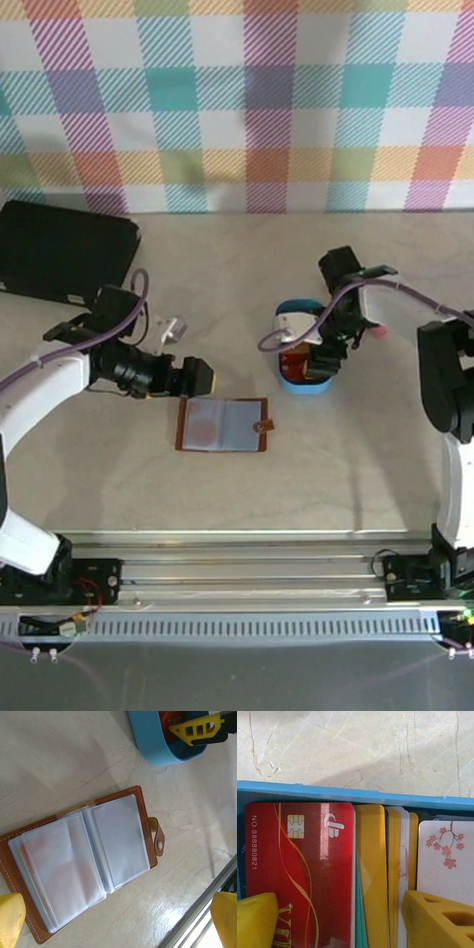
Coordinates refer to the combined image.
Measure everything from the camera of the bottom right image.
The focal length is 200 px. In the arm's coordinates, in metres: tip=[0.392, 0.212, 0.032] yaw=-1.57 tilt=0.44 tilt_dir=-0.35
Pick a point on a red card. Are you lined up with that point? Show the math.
Red card: at (299, 873)
Spot straight below the gripper: (339, 902)
Offset right in the image ≈ -0.018 m
Offset up in the image ≈ 0.016 m
Image right, in the arm's axes = (cos(yaw), sin(yaw)) = (cos(-1.57), sin(-1.57)) = (0.001, -1.000)
Image up, in the arm's axes = (-sin(yaw), cos(yaw)) = (1.000, 0.001)
Move = offset right × image right + offset up × image up = -0.018 × (0.001, -1.000) + 0.016 × (1.000, 0.001) = (0.016, 0.018) m
Target = tip + move = (0.392, 0.212) + (0.016, 0.018) = (0.408, 0.230) m
Distance to move = √(0.016² + 0.018²) = 0.024 m
Lined up (within 0.02 m)? 0.024 ≥ 0.02, so no
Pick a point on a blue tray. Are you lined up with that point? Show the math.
Blue tray: at (329, 791)
Spot straight below the gripper: (339, 902)
Offset right in the image ≈ -0.007 m
Offset up in the image ≈ 0.049 m
Image right, in the arm's axes = (cos(yaw), sin(yaw)) = (cos(-1.57), sin(-1.57)) = (0.001, -1.000)
Image up, in the arm's axes = (-sin(yaw), cos(yaw)) = (1.000, 0.001)
Move = offset right × image right + offset up × image up = -0.007 × (0.001, -1.000) + 0.049 × (1.000, 0.001) = (0.049, 0.007) m
Target = tip + move = (0.392, 0.212) + (0.049, 0.007) = (0.441, 0.219) m
Distance to move = √(0.049² + 0.007²) = 0.049 m
Lined up (within 0.02 m)? 0.049 ≥ 0.02, so no
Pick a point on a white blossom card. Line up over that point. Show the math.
White blossom card: at (458, 859)
Spot straight below the gripper: (339, 902)
Offset right in the image ≈ 0.053 m
Offset up in the image ≈ 0.021 m
Image right, in the arm's axes = (cos(yaw), sin(yaw)) = (cos(-1.57), sin(-1.57)) = (0.001, -1.000)
Image up, in the arm's axes = (-sin(yaw), cos(yaw)) = (1.000, 0.001)
Move = offset right × image right + offset up × image up = 0.053 × (0.001, -1.000) + 0.021 × (1.000, 0.001) = (0.021, -0.053) m
Target = tip + move = (0.392, 0.212) + (0.021, -0.053) = (0.413, 0.159) m
Distance to move = √(0.021² + (-0.053)²) = 0.057 m
Lined up before the move (within 0.02 m)? 0.057 ≥ 0.02, so no
